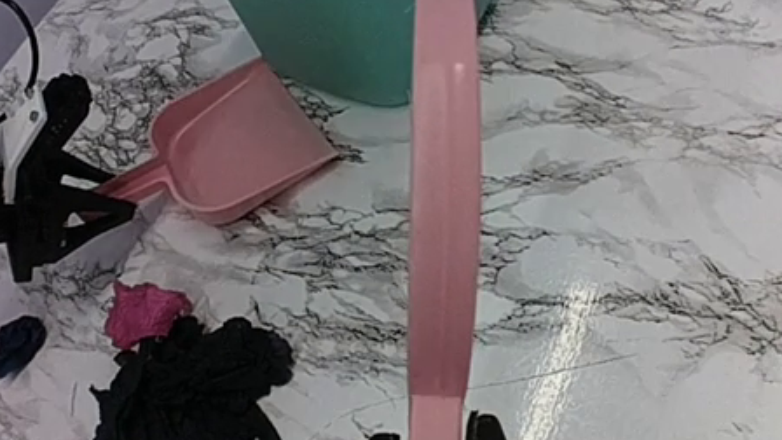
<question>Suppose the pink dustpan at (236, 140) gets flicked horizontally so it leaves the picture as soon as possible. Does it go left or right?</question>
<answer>Left.</answer>
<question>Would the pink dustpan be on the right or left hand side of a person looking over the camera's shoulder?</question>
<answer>Left.</answer>
